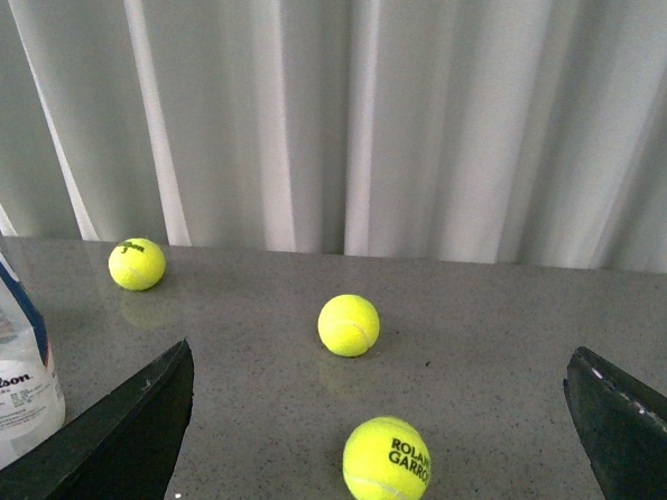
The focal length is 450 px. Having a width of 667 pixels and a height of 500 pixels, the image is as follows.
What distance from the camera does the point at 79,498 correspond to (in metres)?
0.063

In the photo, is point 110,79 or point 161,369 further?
point 110,79

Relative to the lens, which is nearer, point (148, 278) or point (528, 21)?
point (528, 21)

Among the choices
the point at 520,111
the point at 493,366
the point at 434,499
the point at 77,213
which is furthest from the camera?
the point at 77,213

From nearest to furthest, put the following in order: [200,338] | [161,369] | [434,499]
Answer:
[161,369] → [434,499] → [200,338]

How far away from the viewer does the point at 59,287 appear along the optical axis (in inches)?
24.08

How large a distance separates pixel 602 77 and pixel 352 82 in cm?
31.7

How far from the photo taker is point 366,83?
1.843 ft

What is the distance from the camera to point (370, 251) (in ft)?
2.285

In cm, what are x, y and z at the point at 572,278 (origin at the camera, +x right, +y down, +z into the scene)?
(35.5, 4.3, 65.7)

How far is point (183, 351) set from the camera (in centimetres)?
9.5

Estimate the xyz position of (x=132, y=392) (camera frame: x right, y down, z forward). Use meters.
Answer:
(-0.036, 0.026, 0.079)

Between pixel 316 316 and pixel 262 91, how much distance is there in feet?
0.992

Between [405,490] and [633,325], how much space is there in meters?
0.425

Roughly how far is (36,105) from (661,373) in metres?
0.874

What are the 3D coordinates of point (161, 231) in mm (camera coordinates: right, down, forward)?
(-285, -31, 742)

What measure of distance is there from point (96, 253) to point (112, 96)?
240 mm

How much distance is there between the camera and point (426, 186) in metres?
0.672

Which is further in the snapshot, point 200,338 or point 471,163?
point 471,163

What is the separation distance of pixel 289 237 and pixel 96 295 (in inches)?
11.12

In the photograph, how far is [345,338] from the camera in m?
0.469

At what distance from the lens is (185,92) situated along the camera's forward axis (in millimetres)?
599

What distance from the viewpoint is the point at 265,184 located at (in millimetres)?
670
